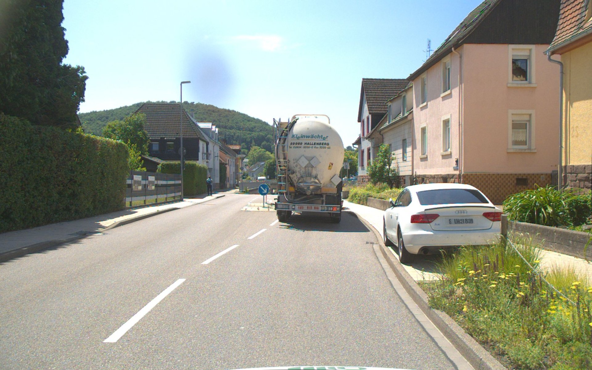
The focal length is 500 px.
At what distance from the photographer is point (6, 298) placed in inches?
250

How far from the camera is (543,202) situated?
11847 millimetres

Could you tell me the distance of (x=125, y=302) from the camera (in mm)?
6173

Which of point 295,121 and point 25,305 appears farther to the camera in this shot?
point 295,121

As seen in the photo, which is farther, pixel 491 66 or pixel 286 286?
pixel 491 66

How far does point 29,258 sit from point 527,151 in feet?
67.9

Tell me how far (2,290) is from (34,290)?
0.44m

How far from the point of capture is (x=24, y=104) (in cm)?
1388

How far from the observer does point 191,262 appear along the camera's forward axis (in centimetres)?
937

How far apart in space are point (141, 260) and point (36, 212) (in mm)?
6482

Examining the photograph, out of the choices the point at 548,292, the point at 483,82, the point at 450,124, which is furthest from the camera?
the point at 450,124

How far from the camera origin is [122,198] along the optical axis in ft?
71.9

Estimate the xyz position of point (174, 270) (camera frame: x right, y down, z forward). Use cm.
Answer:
(-213, 142, 836)

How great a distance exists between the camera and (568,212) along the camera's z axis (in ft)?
38.3

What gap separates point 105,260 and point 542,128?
20363 millimetres

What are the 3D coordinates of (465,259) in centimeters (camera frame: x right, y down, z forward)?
(217, 97, 654)

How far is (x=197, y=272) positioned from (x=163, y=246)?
3.43 meters

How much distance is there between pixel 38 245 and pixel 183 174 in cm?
3103

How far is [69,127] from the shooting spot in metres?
17.4

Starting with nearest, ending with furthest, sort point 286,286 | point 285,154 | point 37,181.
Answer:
point 286,286
point 37,181
point 285,154

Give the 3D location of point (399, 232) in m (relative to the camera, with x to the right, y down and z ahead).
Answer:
(1.88, 0.93, 9.53)

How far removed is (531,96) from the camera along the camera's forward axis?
22874mm

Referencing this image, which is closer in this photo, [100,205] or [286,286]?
[286,286]
